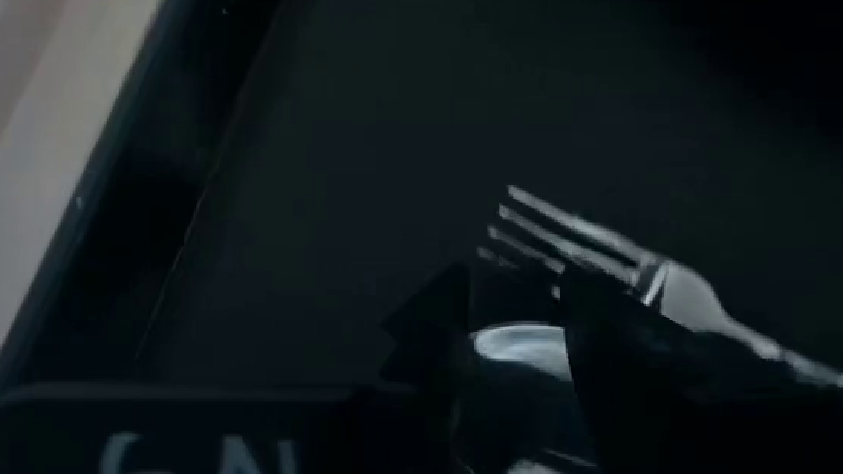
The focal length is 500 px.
**Where should a text box go to avoid covering the small fork at (574, 246), left or right?**
Left

**If you cropped rows off the bottom of the photo one at a time, which of the small fork at (574, 246) or the small yellow-orange-handled spoon at (519, 344) would disappear first?**
The small yellow-orange-handled spoon

